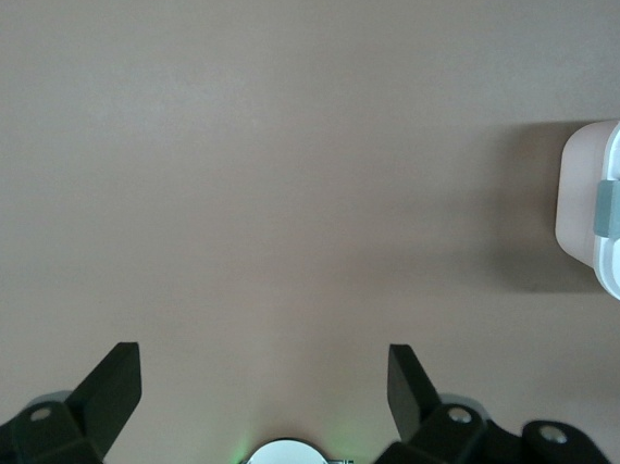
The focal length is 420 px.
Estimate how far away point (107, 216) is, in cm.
65.7
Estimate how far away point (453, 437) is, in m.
0.096
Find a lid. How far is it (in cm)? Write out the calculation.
Position in the image: (615, 216)
Opposite edges: (614, 130), (614, 296)
Size in pixels = 296 - 130 = 166 px
Physical size ≈ 19.1 cm
Depth = focal length * physical size / size in pixels = 420 * 19.1 / 166 = 48.3 cm
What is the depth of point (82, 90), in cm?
62.7
